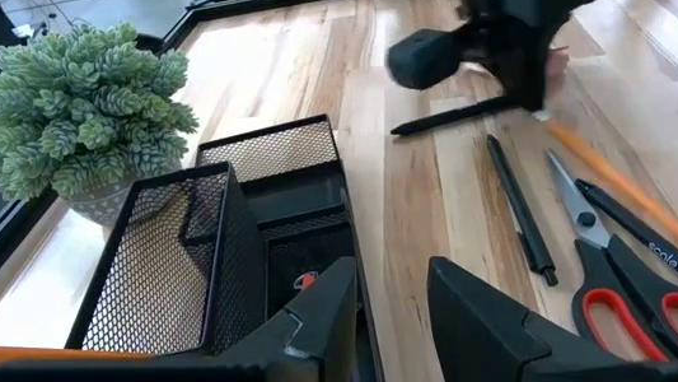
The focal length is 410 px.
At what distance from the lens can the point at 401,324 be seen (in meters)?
0.233

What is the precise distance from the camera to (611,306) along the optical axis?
212 mm

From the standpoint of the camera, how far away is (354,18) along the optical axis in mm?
596

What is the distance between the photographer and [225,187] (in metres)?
0.197

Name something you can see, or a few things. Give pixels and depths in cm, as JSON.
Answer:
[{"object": "scissors", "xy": [640, 298], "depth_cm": 20.5}]

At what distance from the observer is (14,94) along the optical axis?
277 mm

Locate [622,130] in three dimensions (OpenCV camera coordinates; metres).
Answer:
(0.222, -0.047, 0.310)

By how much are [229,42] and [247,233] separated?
481mm

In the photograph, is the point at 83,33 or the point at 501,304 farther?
the point at 83,33

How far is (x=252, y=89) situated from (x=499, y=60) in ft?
0.959

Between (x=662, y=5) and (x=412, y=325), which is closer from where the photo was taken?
(x=412, y=325)

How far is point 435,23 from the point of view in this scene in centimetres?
52.5

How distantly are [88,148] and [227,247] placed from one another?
16.4cm

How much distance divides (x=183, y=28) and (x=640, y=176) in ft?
2.161

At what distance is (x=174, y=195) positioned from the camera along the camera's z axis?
0.714ft

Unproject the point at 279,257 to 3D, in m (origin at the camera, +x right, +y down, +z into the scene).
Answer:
(-0.036, 0.040, 0.249)

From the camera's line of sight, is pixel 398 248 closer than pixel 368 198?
Yes

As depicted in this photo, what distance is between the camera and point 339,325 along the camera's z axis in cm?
7.1
